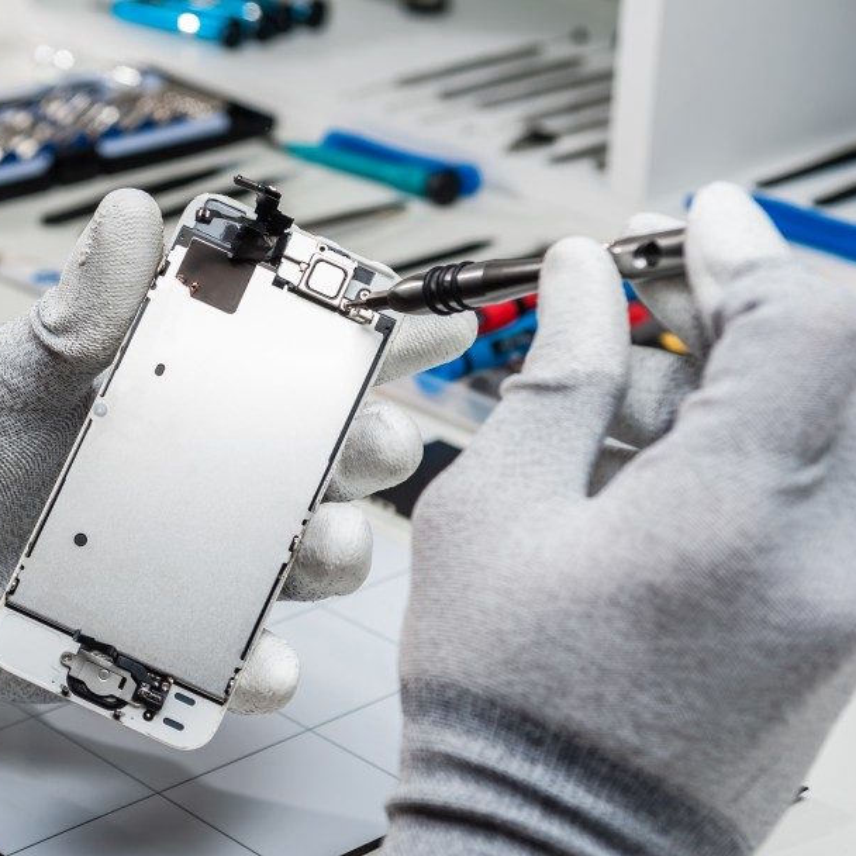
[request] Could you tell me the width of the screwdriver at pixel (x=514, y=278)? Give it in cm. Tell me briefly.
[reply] Maybe 0.8 cm.
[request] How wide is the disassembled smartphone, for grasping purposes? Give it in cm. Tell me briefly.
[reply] 5.6 cm wide.
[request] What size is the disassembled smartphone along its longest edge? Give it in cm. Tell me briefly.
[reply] My estimate is 12.1 cm.
